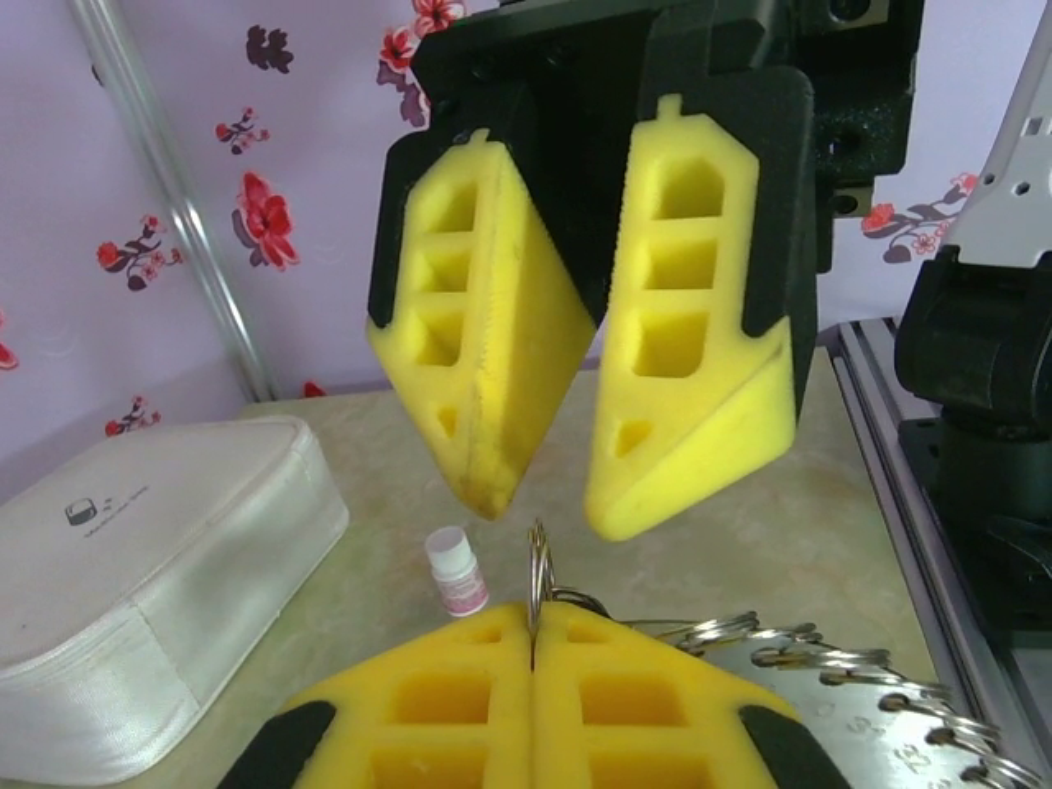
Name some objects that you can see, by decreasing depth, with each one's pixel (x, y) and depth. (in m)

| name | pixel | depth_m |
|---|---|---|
| small white pink bottle | [454, 566] | 0.386 |
| white zippered case | [137, 577] | 0.357 |

